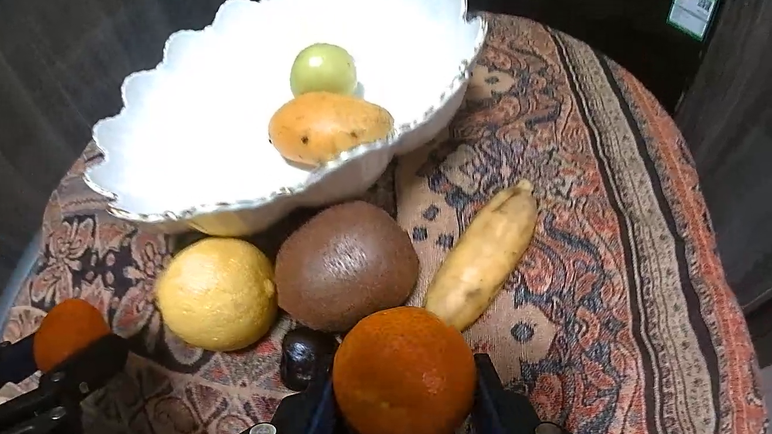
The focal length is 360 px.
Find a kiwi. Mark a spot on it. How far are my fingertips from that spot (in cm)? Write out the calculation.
Where the fingertips would meet: pixel (405, 367), depth ≈ 12.9 cm
Kiwi: pixel (347, 265), depth ≈ 14.0 cm
Ahead = object depth − fingertip depth = 14.0 − 12.9 = 1.1 cm
Right of the fingertips ≈ -2.3 cm
Down from the fingertips ≈ -3.7 cm
Straight-line distance = √(ahead² + right² + down²) = √(1.1² + (-2.3)² + (-3.7)²) = 4.5 cm
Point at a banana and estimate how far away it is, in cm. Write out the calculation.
Location: (491, 247)
Edges: (461, 234), (513, 269)
Size in the image = √((513 − 461)² + (269 − 234)²) = 63 px
True size ≈ 2.8 cm
Depth = focal length × true size / size in the image = 360 × 2.8 / 63 = 16.0 cm
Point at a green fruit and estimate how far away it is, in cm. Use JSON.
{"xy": [325, 67], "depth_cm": 20.4}
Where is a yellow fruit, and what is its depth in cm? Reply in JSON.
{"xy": [217, 300], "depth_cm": 13.5}
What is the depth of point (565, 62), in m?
0.26
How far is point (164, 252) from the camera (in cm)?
20.1
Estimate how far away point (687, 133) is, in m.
0.32
